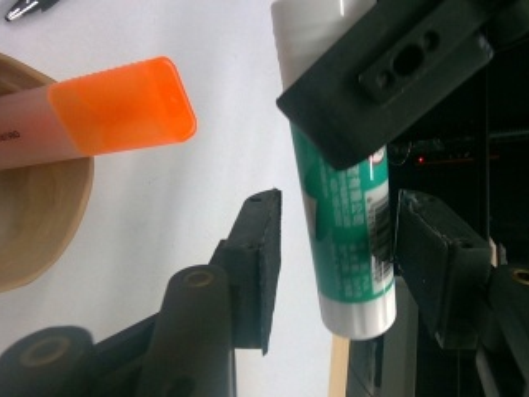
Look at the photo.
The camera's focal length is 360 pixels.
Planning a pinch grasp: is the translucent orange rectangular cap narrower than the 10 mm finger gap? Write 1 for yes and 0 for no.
0
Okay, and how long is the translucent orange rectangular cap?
Approx. 39 mm.
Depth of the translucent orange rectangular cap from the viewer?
Approx. 101 mm.
